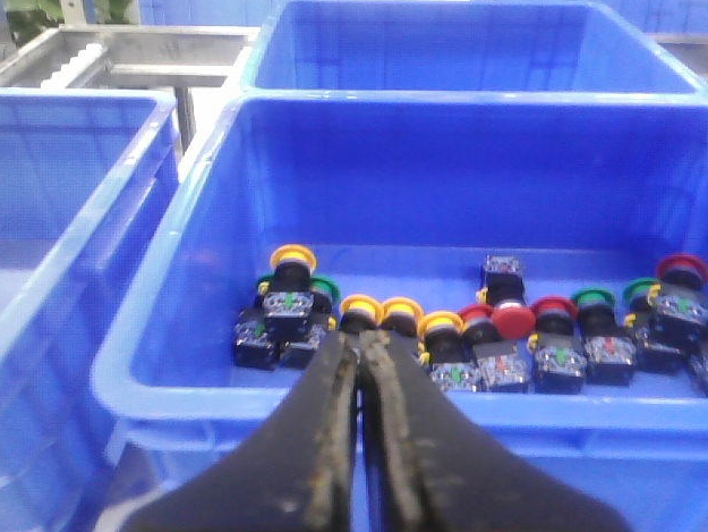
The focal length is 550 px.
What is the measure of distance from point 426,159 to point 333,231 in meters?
0.120

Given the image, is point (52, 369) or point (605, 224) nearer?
point (52, 369)

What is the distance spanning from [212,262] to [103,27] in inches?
37.18

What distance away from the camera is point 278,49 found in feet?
2.107

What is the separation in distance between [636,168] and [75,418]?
19.07 inches

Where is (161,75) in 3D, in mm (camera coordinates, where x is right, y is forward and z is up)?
(-383, 1100, 379)

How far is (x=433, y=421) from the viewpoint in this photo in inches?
3.10

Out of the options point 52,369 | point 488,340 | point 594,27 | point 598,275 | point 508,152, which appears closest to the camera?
point 52,369

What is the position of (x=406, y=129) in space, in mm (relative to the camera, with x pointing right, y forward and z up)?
(46, 483, 119)

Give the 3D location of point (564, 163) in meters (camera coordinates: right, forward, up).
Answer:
(0.191, 0.501, 0.092)

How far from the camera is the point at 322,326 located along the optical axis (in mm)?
446

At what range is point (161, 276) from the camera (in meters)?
0.295

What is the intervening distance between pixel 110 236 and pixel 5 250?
0.286 metres

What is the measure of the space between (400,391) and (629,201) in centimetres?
51.1

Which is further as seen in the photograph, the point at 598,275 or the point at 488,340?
the point at 598,275

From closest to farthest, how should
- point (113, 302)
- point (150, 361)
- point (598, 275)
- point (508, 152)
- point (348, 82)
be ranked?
point (150, 361), point (113, 302), point (508, 152), point (598, 275), point (348, 82)

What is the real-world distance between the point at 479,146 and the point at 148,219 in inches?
11.19

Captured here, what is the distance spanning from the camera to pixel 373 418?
0.098m

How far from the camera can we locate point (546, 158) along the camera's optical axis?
19.57 inches

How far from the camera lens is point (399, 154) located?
499mm

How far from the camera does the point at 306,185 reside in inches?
20.56

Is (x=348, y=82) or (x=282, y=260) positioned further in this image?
(x=348, y=82)

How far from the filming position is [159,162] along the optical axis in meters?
0.434
